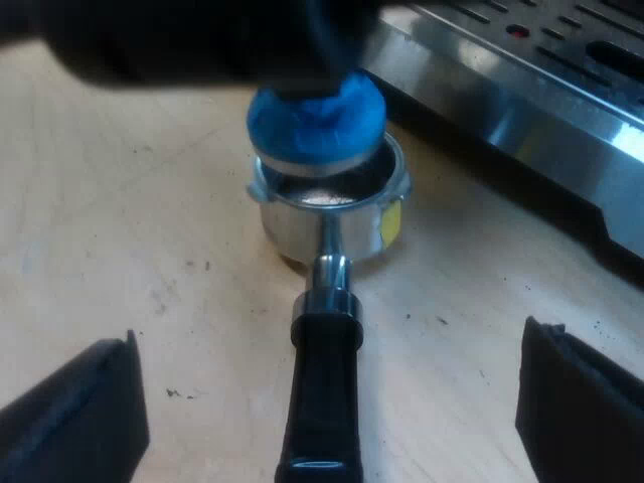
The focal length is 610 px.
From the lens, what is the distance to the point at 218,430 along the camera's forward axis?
0.208m

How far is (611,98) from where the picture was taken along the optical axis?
249 mm

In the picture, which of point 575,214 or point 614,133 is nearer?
point 614,133

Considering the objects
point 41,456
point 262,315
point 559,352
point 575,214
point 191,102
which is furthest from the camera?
point 191,102

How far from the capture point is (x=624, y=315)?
249mm

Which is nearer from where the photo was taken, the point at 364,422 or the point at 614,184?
the point at 364,422

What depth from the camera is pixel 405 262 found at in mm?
260

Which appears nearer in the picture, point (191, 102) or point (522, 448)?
point (522, 448)

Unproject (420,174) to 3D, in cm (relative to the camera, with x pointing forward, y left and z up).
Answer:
(29.5, -4.3, 3.7)

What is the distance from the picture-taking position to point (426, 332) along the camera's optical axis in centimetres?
23.8

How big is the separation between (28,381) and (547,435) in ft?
0.598

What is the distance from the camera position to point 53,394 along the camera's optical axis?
7.9cm

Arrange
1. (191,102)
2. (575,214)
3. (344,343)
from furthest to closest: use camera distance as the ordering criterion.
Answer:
(191,102)
(575,214)
(344,343)

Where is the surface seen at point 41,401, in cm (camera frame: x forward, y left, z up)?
(7.7, 3.6, -1.9)

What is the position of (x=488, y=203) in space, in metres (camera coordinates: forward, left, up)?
(0.285, -0.073, 0.023)

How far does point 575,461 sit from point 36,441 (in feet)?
0.239

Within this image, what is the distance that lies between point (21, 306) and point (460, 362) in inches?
6.56

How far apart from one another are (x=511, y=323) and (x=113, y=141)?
0.201m

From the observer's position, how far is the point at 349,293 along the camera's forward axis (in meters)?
0.219

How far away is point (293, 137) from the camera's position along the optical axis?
20.6 centimetres

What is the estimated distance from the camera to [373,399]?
0.218 metres

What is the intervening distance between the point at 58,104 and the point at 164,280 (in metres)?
0.128

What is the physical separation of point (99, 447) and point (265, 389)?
0.134m
